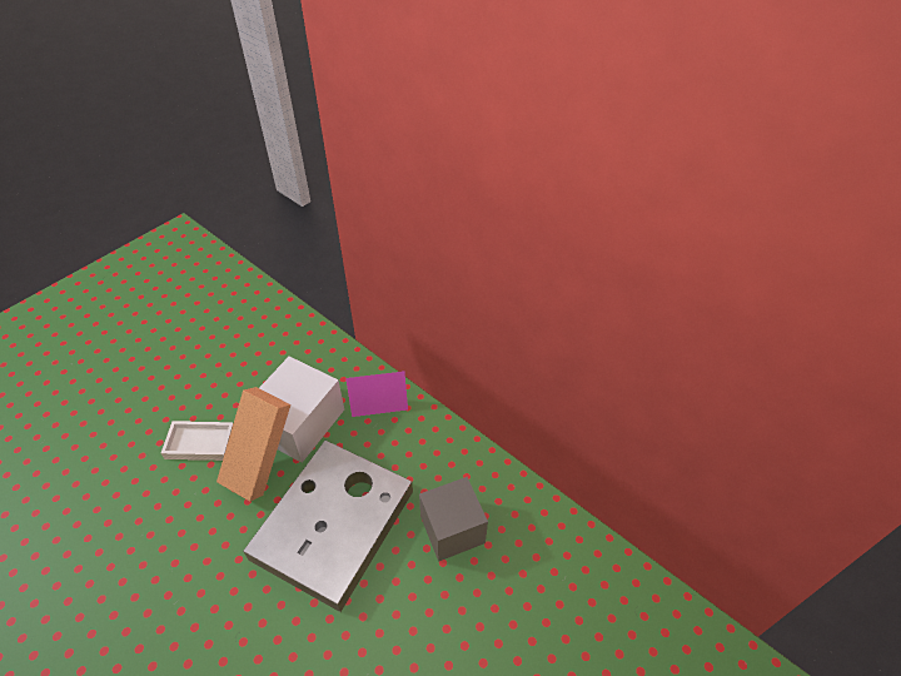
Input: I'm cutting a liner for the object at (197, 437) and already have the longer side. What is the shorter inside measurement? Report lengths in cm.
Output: 4 cm.
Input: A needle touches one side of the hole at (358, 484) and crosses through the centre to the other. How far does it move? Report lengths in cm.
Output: 3 cm.
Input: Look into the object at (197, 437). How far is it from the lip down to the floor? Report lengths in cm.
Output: 1 cm.
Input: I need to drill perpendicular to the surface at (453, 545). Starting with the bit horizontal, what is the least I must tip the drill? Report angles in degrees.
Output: 0 degrees.
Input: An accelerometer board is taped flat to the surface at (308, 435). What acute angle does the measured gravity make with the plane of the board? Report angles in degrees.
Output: 0 degrees.
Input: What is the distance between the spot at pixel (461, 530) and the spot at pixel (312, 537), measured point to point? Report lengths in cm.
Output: 16 cm.
